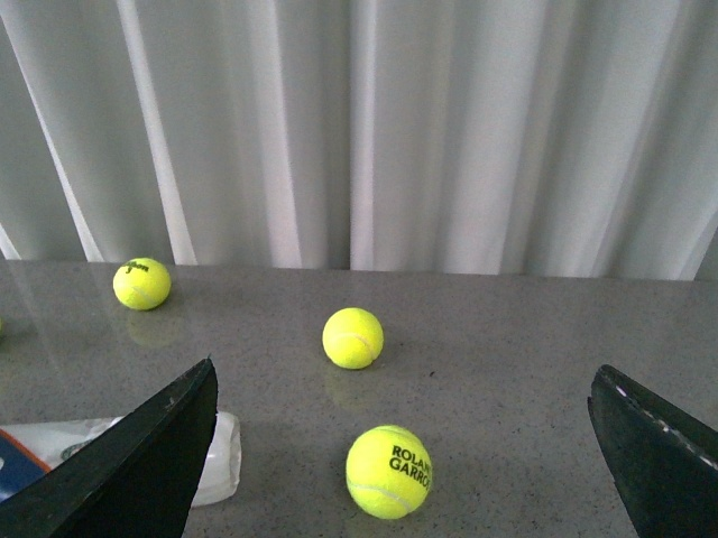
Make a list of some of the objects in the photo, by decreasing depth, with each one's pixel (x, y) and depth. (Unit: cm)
1. gray curtain: [533, 137]; 61.7 cm
2. yellow tennis ball: [141, 284]; 58.2 cm
3. yellow tennis ball: [352, 337]; 48.0 cm
4. yellow tennis ball: [389, 470]; 32.5 cm

